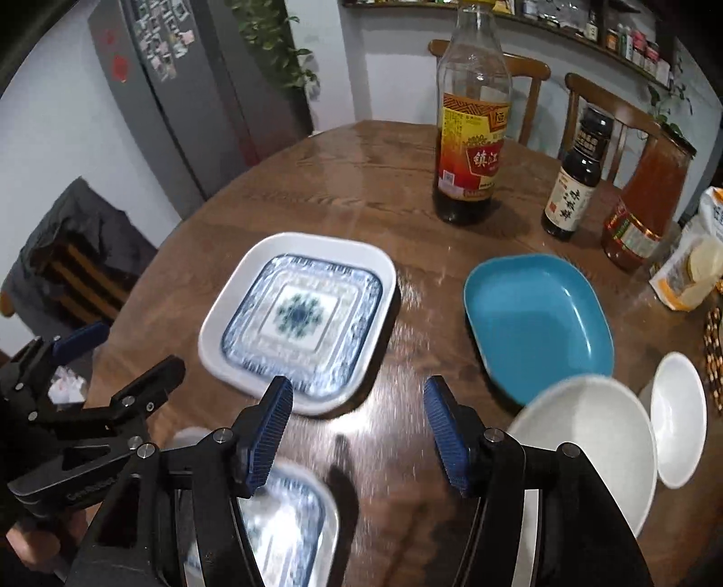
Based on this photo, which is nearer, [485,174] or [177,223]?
[485,174]

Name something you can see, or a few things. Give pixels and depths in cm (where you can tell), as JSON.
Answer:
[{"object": "snack bag", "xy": [696, 262]}, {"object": "tall vinegar bottle", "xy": [472, 131], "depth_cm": 17.3}, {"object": "red sauce jar", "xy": [642, 208]}, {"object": "large white bowl", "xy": [592, 443]}, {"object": "small white bowl", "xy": [680, 418]}, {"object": "blue dish", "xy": [538, 323], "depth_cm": 20.0}]

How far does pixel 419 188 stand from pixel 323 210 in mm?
117

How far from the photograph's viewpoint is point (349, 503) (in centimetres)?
15.4

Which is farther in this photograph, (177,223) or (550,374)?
(177,223)

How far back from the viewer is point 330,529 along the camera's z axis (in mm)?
142

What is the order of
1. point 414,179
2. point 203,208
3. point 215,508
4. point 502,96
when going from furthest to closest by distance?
point 203,208 → point 414,179 → point 502,96 → point 215,508

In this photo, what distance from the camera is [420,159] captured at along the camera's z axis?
0.344 m

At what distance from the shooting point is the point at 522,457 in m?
0.062

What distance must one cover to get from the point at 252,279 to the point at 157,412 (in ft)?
0.532

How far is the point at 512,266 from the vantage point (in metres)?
0.211

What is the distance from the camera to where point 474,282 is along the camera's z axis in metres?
0.208

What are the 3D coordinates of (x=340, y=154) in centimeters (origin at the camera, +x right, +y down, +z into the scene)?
(-2.8, -23.3, 37.2)

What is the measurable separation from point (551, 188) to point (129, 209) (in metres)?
1.913

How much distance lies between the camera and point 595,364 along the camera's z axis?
6.45 inches

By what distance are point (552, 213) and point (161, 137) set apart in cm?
151.2

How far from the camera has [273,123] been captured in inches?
37.83

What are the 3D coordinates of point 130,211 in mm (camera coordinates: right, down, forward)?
(-1377, -586, 1182)
